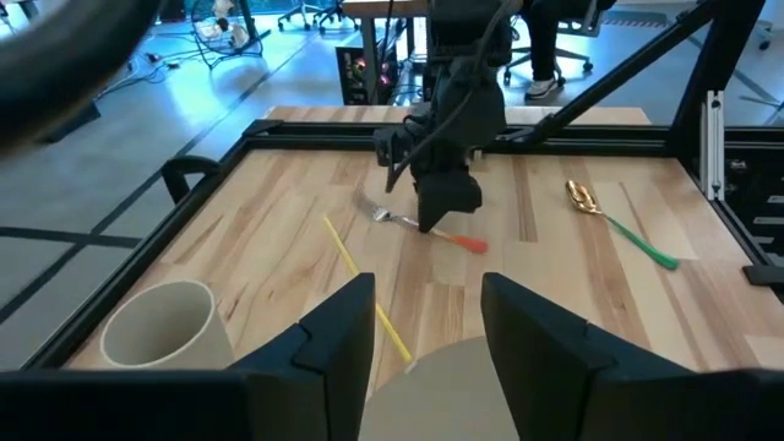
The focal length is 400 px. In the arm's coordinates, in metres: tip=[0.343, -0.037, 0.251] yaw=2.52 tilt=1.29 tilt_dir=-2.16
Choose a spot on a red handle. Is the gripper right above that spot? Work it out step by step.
Red handle: at (469, 244)
Going straight down, the gripper lands: below the image
Gap right in the image ≈ 0.057 m
Gap up in the image ≈ 0.307 m
Image right, in the arm's axes = (cos(yaw), sin(yaw)) = (cos(2.52), sin(2.52)) = (-0.813, 0.582)
Image up, in the arm's axes = (-sin(yaw), cos(yaw)) = (-0.582, -0.813)
Move = gap right × image right + gap up × image up = 0.057 × (-0.813, 0.582) + 0.307 × (-0.582, -0.813) = (-0.225, -0.216) m
Target = tip + move = (0.343, -0.037) + (-0.225, -0.216) = (0.118, -0.253) m
Distance to move = √((-0.225)² + (-0.216)²) = 0.312 m
Lined up (within 0.02 m)? 0.312 ≥ 0.02, so no
